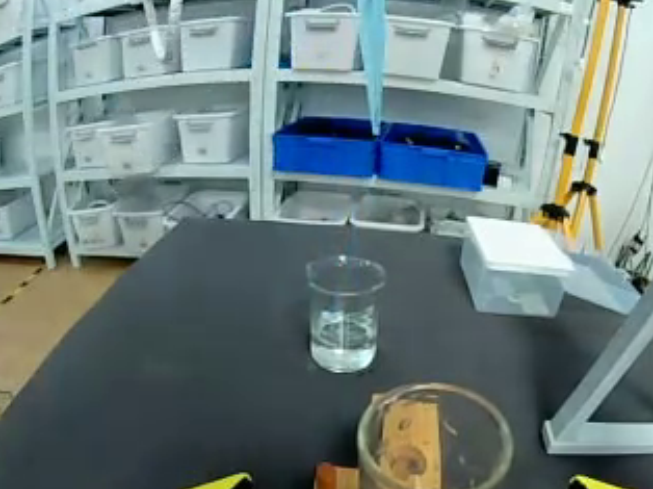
Which is closest to the camera between the point at (129,28) and the point at (123,402)? Use a full sentence.
Answer:
Weighing the point at (129,28) against the point at (123,402) for camera distance, the nearer is the point at (123,402).
Could you figure out which of the point at (236,454) and the point at (635,333) is farther away? Use a full sentence.
Answer:
Given the point at (236,454) and the point at (635,333), the farther one from the lens is the point at (236,454).
Guess how far the point at (138,469) is from the lens. [millimeters] Roughly is fine. Use a full sentence.
Answer:
From the lens, the point at (138,469) is about 266mm away.
In this picture, how far from the camera is the point at (358,138), in millimeters? Roughly is fine. Use a full sentence.
Answer:
Along the camera's viewing axis, the point at (358,138) is 2041mm out.
i need the depth for the point at (477,123)
[millimeters] Roughly is fine. Use a full sentence.
Answer:
Relative to the camera, the point at (477,123) sits at a depth of 2093mm.
Can you estimate how far the point at (236,454) is from the point at (138,469), in millimeters? Roughly is fine. Use a full sentence.
Answer:
The 3D distance between the point at (138,469) and the point at (236,454) comes to 76mm.
How far is the point at (477,123) to the point at (358,138), in millimeters? Roughly is fine. Use a full sentence.
Answer:
Going straight from the point at (477,123) to the point at (358,138) covers 613mm.
